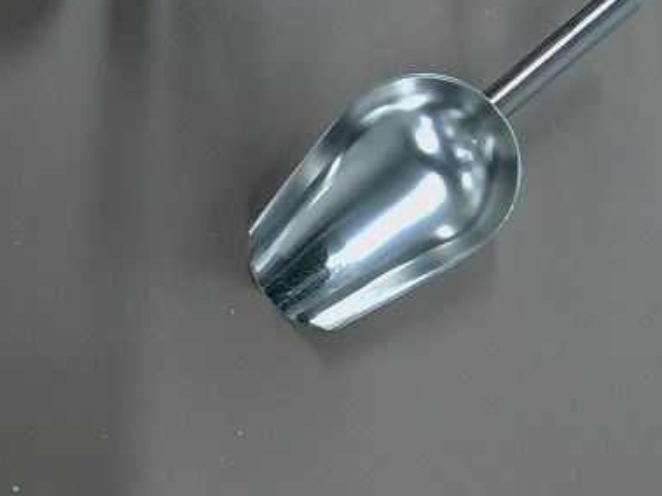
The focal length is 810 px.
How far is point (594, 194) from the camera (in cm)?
44.6
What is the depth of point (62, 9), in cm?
46.1
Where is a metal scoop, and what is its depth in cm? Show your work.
Pixel: (407, 186)
Edges: (395, 78), (511, 209)
Span in the image = √((511 - 395)² + (209 - 78)²) = 175 px
True span ≈ 8.8 cm
Depth = focal length × true span / span in the image = 810 × 8.8 / 175 = 40.7 cm
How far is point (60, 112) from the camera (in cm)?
45.0
